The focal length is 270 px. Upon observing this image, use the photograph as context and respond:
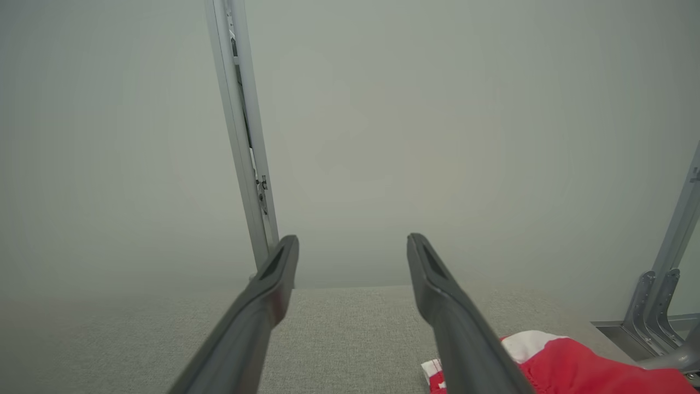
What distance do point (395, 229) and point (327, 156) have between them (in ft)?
0.79

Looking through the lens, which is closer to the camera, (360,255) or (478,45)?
(478,45)

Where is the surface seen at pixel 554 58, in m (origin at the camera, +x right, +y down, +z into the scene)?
(0.409, -0.319, 0.528)

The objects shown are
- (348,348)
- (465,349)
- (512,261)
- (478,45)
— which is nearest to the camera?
(465,349)

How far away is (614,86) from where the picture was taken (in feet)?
1.76

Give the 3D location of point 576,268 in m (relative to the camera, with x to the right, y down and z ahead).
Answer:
(0.579, 0.133, 0.681)

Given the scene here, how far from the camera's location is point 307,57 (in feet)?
1.82

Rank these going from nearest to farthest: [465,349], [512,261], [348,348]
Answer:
[465,349], [348,348], [512,261]

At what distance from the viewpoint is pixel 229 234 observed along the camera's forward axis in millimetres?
694

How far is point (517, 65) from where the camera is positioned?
0.54 meters

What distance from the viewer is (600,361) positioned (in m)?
0.22

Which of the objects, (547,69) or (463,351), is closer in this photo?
(463,351)

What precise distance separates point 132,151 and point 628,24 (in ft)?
3.60

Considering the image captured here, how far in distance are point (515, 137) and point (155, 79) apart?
0.79 meters

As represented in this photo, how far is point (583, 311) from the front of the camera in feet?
2.38

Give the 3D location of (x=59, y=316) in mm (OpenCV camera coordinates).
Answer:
(-444, 151, 388)

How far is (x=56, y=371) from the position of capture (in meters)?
0.28

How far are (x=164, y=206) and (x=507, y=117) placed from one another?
831 millimetres

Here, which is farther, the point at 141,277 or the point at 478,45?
the point at 141,277

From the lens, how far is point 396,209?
0.66m

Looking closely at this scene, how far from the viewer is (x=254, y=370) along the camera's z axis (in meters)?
0.07

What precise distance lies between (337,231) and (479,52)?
492 mm

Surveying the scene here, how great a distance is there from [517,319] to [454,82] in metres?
0.46
